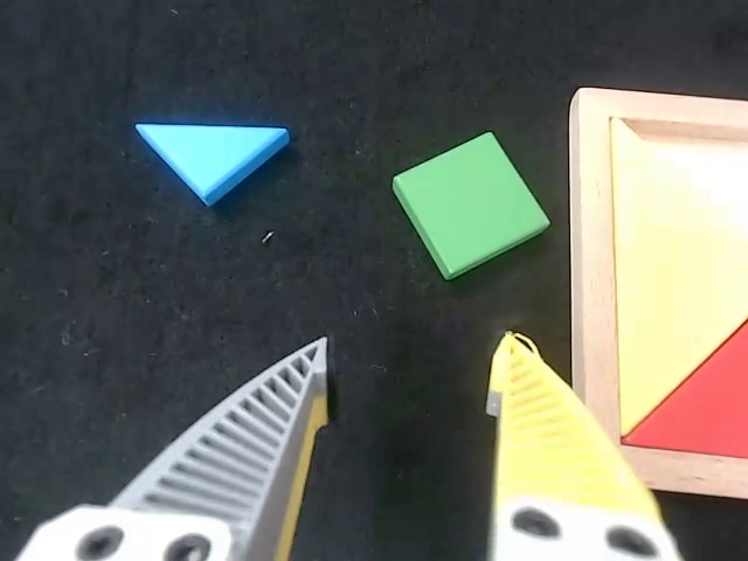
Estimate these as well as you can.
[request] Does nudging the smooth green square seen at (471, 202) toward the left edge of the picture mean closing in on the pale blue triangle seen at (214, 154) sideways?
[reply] Yes
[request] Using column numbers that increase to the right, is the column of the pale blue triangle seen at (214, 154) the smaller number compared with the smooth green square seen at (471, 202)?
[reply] Yes
